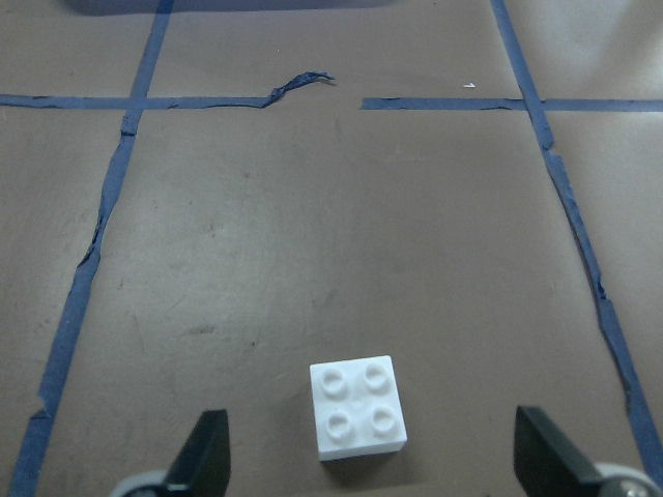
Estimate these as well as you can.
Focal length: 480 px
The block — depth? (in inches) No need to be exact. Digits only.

7

